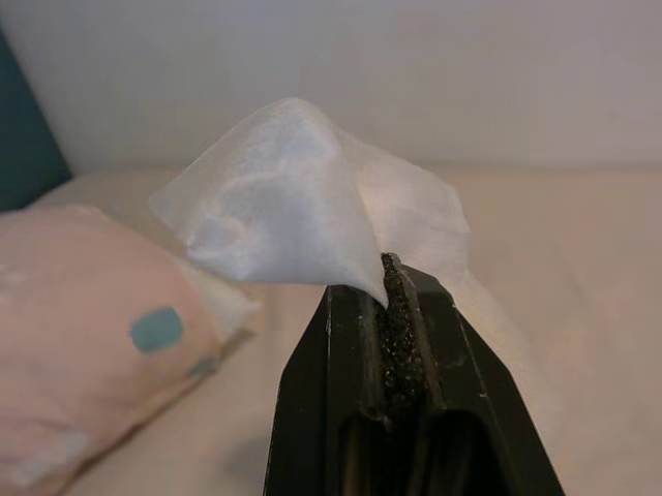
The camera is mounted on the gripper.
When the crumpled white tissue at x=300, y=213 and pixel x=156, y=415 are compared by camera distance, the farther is pixel x=156, y=415.
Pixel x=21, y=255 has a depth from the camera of thirty-eight centimetres.
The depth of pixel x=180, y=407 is forty centimetres.
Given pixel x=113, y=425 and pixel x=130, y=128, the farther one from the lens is pixel x=130, y=128.
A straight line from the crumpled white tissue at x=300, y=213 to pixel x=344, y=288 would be two centimetres long.
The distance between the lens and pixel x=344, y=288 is eight centimetres.
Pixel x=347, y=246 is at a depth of eight centimetres.
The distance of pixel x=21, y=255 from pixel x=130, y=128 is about fifty-five centimetres.
